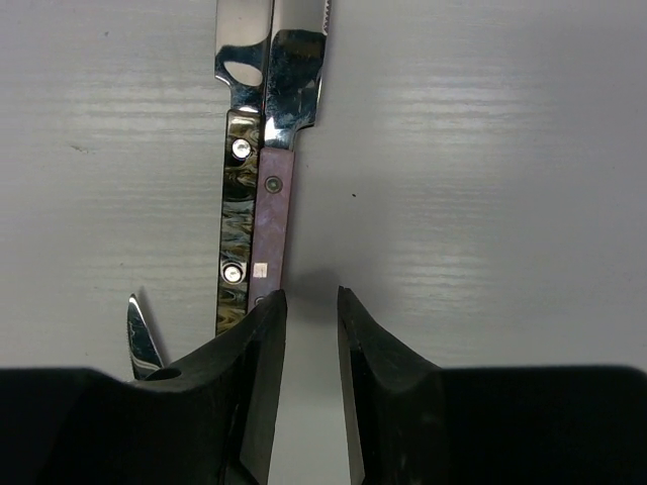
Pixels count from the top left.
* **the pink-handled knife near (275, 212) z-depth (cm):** 14.4
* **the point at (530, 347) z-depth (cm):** 16.5
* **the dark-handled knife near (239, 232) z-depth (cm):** 14.6
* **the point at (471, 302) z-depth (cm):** 15.9
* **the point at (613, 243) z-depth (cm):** 14.9
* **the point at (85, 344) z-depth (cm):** 17.0
